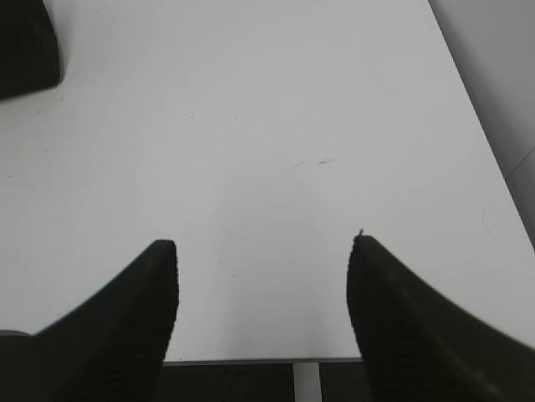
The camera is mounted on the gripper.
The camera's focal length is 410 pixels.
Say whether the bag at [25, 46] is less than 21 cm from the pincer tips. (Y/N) N
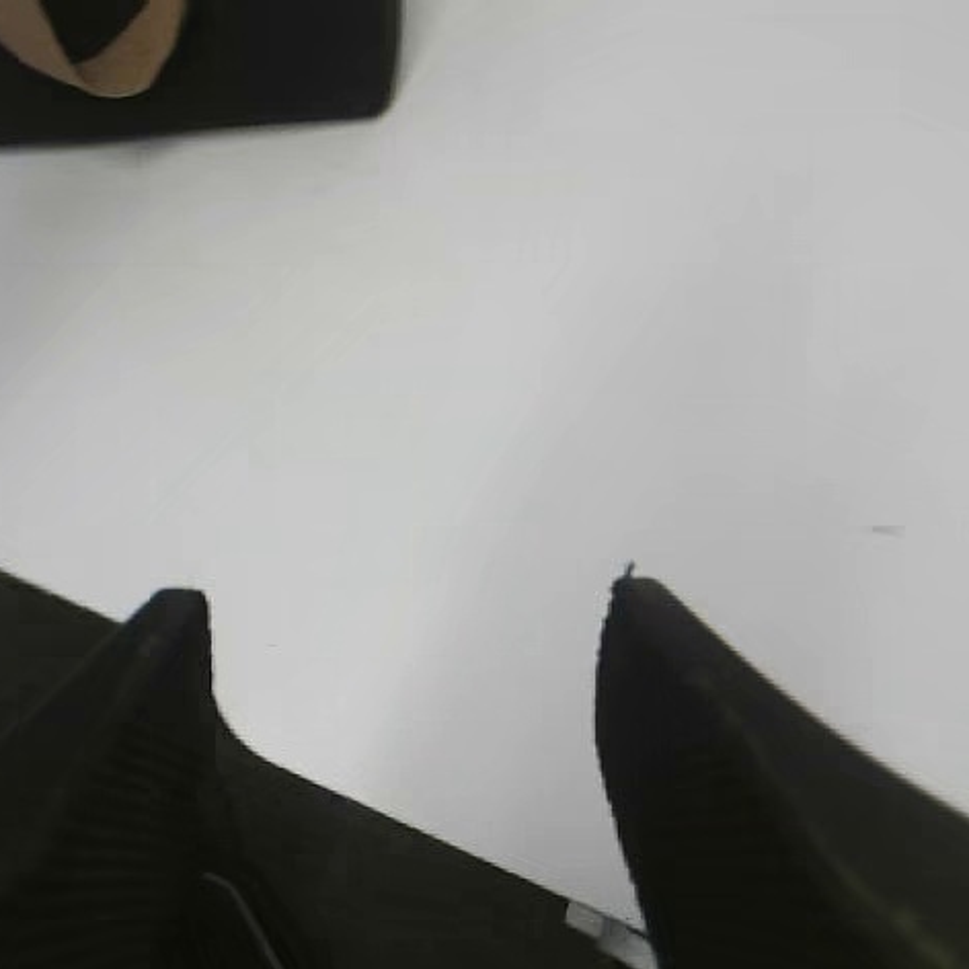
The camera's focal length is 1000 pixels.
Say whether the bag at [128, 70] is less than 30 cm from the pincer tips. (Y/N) N
